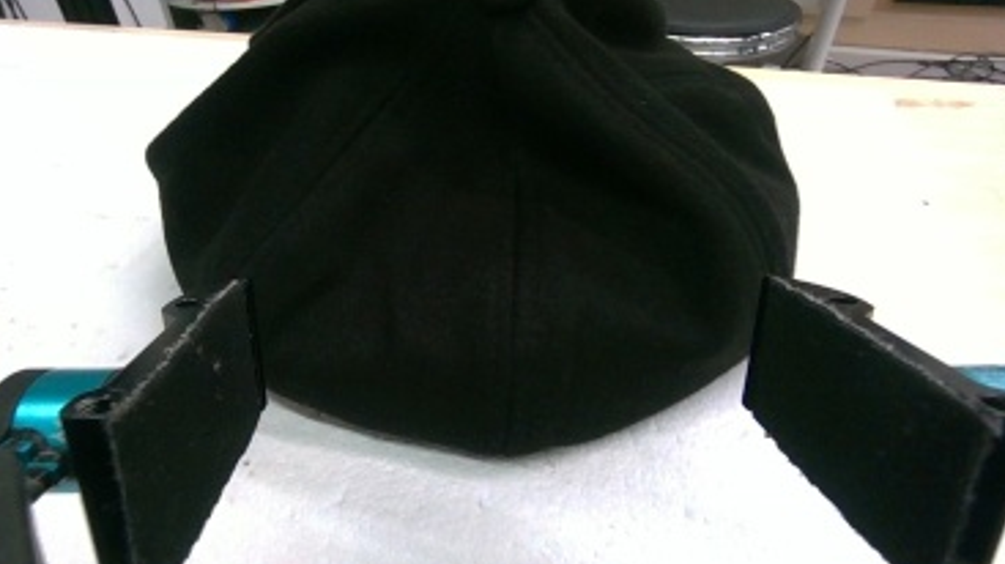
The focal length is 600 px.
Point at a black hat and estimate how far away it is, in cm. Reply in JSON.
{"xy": [486, 184], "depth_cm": 16.5}
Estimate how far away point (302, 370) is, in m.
0.175
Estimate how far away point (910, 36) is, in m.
2.082
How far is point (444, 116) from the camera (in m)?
0.164
